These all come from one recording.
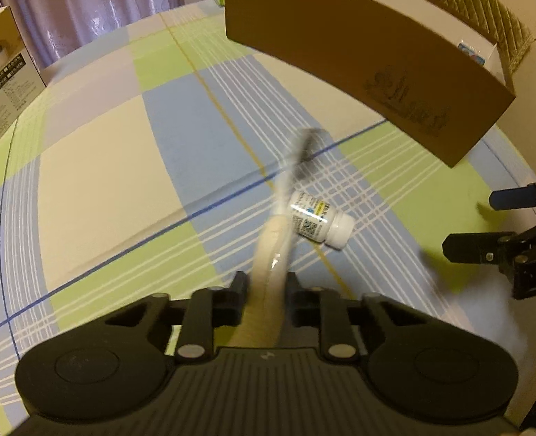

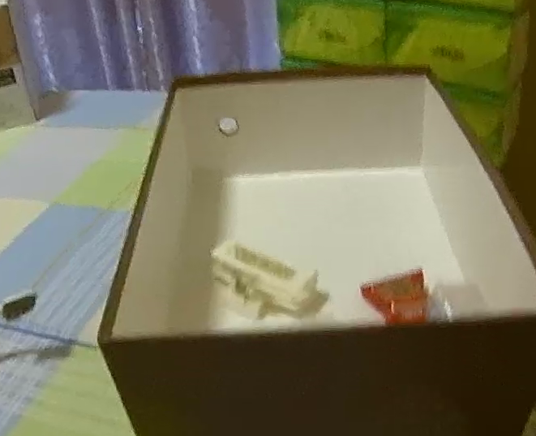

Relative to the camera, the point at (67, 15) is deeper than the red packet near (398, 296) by 78.4 centimetres.
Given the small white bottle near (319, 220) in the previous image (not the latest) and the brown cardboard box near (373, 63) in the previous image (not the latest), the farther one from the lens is the brown cardboard box.
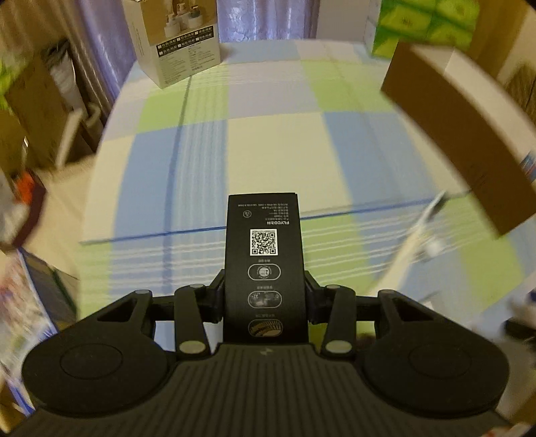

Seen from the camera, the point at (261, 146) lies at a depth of 33.4 centimetres.
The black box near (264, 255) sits 11.2 centimetres from the camera.
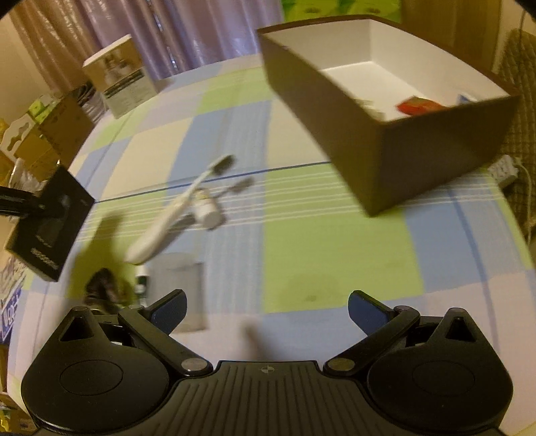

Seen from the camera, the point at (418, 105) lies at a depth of 28.4 centimetres.
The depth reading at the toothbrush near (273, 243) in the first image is 15.3 centimetres.
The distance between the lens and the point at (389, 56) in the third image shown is 46.2 centimetres.
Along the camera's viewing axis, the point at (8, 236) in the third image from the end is 59.1 centimetres out.
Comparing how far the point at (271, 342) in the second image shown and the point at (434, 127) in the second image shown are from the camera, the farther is the point at (434, 127) in the second image shown.
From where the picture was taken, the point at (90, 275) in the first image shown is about 16.6 centimetres away.
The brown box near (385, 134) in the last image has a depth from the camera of 15.4 centimetres.
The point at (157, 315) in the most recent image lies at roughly 9.7 centimetres from the camera.
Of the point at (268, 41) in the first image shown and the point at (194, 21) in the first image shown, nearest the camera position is the point at (268, 41) in the first image shown.
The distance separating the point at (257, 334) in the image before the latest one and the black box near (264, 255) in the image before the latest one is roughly 3.6 centimetres.
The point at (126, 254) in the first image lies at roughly 17.6 centimetres from the camera.
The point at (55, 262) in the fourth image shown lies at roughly 22.6 centimetres from the camera.
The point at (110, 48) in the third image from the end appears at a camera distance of 123.6 centimetres.
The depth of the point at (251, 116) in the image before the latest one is 36.0 centimetres.
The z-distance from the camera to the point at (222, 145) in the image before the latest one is 33.4 centimetres.
